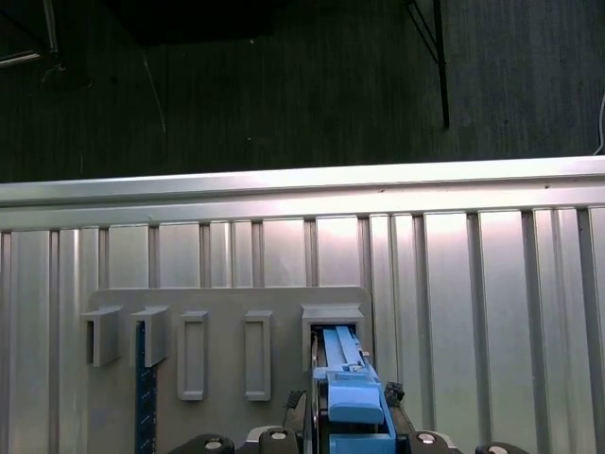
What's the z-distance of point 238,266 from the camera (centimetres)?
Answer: Estimated at 27.4 centimetres.
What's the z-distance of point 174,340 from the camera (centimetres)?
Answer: Estimated at 26.3 centimetres.
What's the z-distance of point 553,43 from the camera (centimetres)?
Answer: Estimated at 108.0 centimetres.
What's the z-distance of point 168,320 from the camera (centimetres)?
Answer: Estimated at 26.4 centimetres.
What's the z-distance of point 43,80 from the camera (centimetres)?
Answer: Estimated at 112.1 centimetres.
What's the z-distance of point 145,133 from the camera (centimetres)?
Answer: Estimated at 110.4 centimetres.
